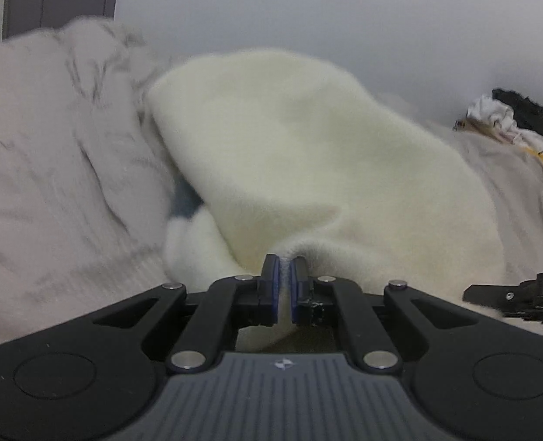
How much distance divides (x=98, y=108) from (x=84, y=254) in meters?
0.267

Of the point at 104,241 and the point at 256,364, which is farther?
the point at 104,241

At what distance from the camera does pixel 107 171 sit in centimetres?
30.8

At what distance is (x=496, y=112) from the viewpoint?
3.114 feet

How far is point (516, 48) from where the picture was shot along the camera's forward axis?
3.042 ft

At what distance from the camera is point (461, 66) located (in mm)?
1032

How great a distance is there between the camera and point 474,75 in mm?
1042

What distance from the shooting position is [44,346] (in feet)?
0.194

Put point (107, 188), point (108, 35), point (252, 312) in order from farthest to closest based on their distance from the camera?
point (108, 35) > point (107, 188) > point (252, 312)

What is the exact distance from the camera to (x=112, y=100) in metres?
0.421

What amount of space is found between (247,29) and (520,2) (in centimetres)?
112.6

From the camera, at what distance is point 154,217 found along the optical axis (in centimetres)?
27.0

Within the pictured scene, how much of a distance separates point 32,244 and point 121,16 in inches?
50.94

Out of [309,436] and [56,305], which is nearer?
[309,436]

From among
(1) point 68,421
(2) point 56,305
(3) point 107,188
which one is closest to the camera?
(1) point 68,421

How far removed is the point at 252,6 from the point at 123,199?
3.505ft

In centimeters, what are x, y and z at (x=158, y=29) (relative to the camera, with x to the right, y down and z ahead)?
(-46.4, -74.9, 111.1)

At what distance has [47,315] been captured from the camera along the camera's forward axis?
0.569 ft

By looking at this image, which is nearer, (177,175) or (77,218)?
(77,218)

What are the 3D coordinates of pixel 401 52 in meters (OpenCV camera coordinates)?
(0.481, -0.619, 1.050)

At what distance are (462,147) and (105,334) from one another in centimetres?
77.3

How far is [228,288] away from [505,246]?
1.468 feet

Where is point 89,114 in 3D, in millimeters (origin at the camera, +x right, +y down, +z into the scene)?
(-250, -138, 386)
